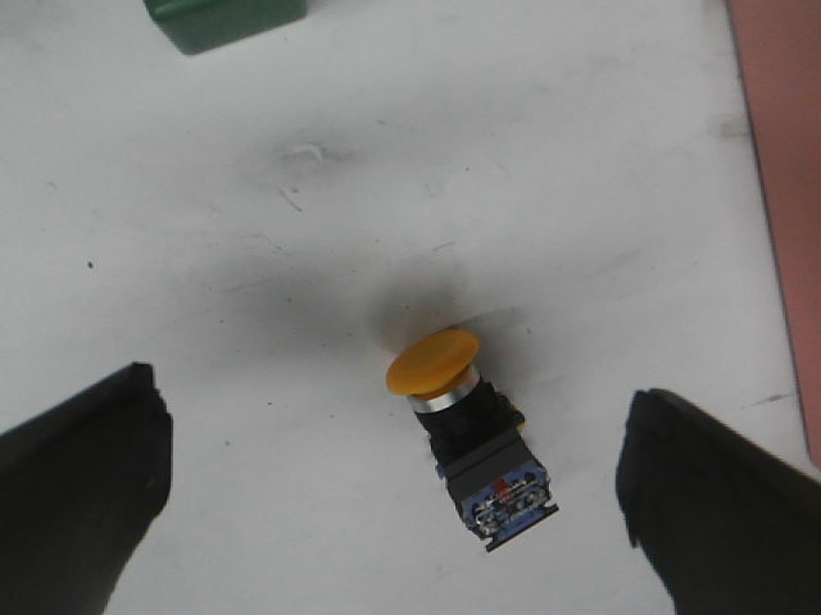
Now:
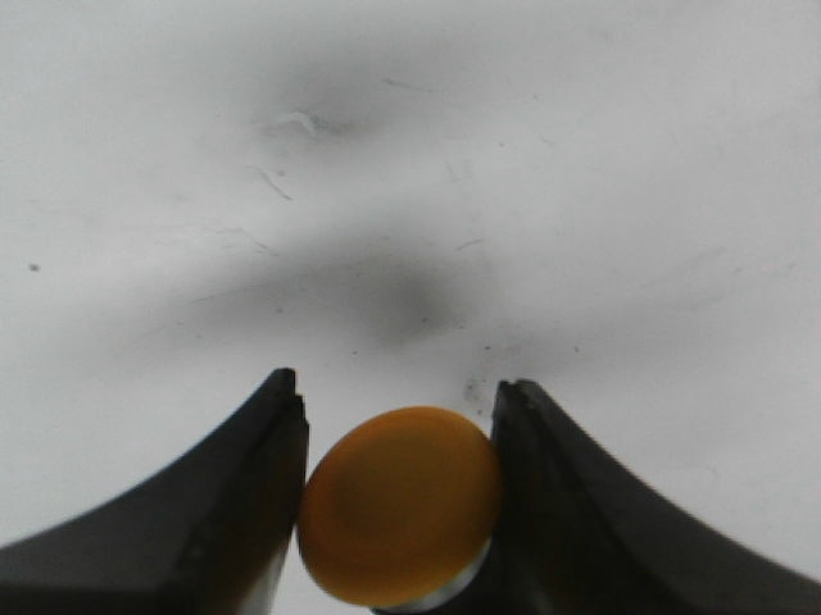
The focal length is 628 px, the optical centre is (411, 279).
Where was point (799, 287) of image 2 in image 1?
[699, 282]
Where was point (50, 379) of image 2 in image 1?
[99, 358]
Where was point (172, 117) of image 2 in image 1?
[209, 145]
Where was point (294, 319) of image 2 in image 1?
[302, 307]
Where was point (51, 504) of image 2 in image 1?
hidden
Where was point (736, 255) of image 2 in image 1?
[649, 256]
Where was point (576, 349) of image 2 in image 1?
[528, 331]
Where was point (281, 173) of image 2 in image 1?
[294, 189]
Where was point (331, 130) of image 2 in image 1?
[334, 156]
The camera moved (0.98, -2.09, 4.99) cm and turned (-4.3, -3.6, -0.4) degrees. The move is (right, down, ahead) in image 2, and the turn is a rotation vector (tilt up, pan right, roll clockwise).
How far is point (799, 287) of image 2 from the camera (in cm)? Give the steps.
Same point in image 1: (699, 282)
Lens distortion: small
With the camera's turn undone = (699, 282) rotated by (4.3, 3.6, 0.4) degrees = (749, 236)
Disparity in y = 236 − 287 = -51 px
Pixels from centre = 236 − 279 = -43 px
Depth = (focal length × move down − pixels from centre × move ahead) ÷ disparity = (628 × (-2.09) − (-43) × 4.99) ÷ (-51) = (-1312.52 − (-214.57)) ÷ (-51) = -1097.95 ÷ (-51) = 21.5 cm
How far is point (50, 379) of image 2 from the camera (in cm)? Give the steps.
Same point in image 1: (99, 358)
Lens distortion: small
With the camera's turn undone = (99, 358) rotated by (4.3, 3.6, 0.4) degrees = (148, 307)
Disparity in x = 148 − 50 = 98 px
Pixels from centre = 148 − 411 = -263 px
Depth = (focal length × move right − pixels from centre × move ahead) ÷ disparity = (628 × 0.98 − (-263) × 4.99) ÷ 98 = (615.44 − (-1312.37)) ÷ 98 = 1927.81 ÷ 98 = 19.7 cm
